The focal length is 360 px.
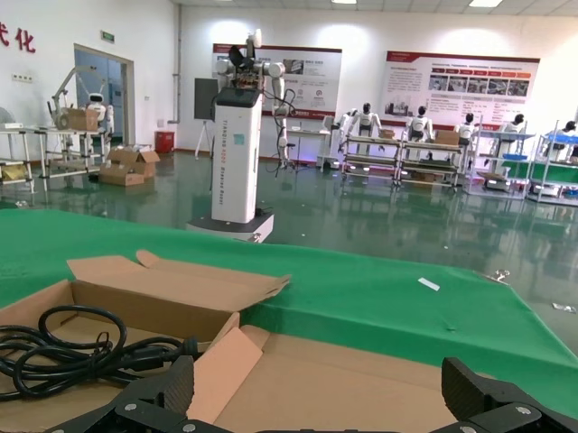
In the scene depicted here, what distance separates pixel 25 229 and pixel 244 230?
1727 mm

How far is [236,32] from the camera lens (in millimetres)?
6339

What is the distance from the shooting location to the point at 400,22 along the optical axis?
5.861m

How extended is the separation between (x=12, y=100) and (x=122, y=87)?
1878mm

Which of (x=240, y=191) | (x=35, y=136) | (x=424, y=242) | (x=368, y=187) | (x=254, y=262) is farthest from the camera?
(x=368, y=187)

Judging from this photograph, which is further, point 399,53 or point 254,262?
point 399,53

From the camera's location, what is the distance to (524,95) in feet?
18.894

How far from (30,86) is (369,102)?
5079mm

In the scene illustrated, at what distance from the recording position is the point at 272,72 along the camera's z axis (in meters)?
2.485

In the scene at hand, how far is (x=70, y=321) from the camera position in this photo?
0.474 meters

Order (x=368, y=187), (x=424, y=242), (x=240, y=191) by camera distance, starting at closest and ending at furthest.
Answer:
(x=240, y=191), (x=424, y=242), (x=368, y=187)

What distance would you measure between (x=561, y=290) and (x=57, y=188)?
17.011 feet

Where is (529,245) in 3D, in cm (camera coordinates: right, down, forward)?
(238.2, 27.1, 349.6)

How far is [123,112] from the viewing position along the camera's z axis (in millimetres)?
6082

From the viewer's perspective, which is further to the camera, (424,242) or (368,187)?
(368,187)

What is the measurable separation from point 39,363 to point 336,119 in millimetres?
6356

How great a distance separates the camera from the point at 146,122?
641.9 cm

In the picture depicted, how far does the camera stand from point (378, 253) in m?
3.050

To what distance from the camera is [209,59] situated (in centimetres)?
652.1

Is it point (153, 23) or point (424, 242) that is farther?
point (153, 23)

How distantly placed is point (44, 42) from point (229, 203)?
4.109 m

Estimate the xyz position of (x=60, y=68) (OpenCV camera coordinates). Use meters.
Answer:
(-3.221, -2.105, 4.880)

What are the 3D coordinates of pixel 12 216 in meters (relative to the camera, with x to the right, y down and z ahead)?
(-0.694, -0.007, 0.870)
